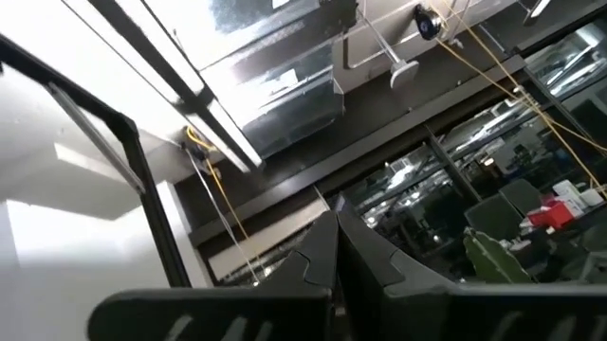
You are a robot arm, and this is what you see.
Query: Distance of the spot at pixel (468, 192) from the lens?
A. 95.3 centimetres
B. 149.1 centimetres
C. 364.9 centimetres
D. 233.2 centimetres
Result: C
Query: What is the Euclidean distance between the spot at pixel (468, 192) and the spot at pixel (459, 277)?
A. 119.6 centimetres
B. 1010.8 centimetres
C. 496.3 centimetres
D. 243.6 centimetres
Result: A
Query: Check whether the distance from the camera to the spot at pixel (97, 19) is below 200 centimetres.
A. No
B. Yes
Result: B
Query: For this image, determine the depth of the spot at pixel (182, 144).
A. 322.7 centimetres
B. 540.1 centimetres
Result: A
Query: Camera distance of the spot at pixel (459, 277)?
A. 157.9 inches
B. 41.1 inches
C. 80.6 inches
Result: A
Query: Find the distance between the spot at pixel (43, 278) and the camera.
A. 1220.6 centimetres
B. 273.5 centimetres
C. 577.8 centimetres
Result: B
